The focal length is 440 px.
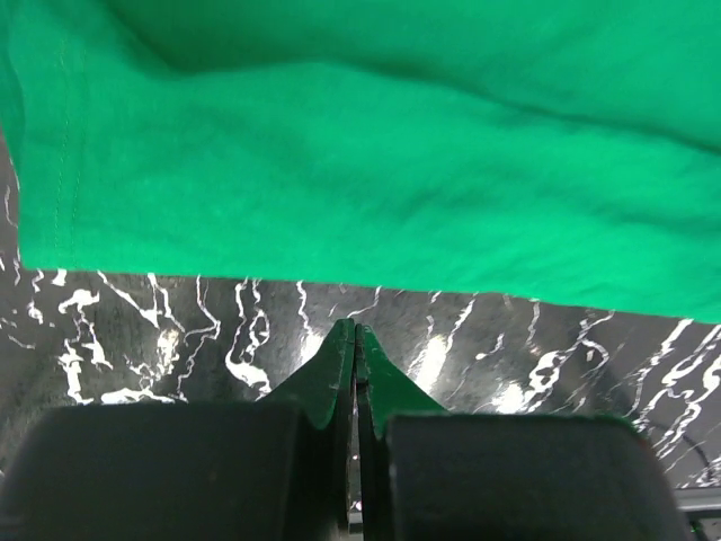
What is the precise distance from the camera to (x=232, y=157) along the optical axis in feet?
0.600

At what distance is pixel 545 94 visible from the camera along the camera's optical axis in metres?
0.197

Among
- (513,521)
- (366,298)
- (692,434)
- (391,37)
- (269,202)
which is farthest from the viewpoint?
(692,434)

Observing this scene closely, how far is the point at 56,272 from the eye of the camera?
21.8 cm

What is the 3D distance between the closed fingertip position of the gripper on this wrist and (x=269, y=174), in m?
0.084

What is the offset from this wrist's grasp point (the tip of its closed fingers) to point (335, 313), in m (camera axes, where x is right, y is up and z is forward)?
(-0.014, -0.004, 0.114)

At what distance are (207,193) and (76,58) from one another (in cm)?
6.5

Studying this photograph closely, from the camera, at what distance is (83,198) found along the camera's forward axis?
0.178 m

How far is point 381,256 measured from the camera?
225mm

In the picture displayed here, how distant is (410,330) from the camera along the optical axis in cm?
28.2

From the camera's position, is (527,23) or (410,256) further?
(410,256)

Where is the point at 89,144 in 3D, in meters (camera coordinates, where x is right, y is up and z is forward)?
(-0.106, 0.051, 0.169)

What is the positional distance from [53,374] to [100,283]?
7.5 cm

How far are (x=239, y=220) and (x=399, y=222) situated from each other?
75 millimetres

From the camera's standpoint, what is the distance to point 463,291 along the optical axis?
253 millimetres

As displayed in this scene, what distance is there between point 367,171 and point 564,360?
0.225 m

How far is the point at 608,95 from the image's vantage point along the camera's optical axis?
20.6 centimetres

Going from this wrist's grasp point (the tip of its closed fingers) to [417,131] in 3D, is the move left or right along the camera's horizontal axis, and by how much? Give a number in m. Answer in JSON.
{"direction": "right", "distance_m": 0.025}

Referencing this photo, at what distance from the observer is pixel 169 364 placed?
0.867ft

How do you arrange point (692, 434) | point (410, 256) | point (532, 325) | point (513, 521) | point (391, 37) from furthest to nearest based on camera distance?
point (692, 434), point (532, 325), point (410, 256), point (391, 37), point (513, 521)

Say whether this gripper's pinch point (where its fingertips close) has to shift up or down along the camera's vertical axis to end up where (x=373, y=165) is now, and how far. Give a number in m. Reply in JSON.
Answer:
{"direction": "up", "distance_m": 0.068}

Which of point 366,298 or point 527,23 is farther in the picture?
point 366,298

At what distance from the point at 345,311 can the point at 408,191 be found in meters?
0.090

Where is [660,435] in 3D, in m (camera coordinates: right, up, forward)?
(0.287, -0.155, 0.418)

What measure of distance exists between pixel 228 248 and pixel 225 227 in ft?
0.039

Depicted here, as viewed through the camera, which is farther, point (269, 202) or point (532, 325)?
point (532, 325)

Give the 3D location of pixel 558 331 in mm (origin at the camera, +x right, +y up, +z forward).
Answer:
(138, -40, 307)
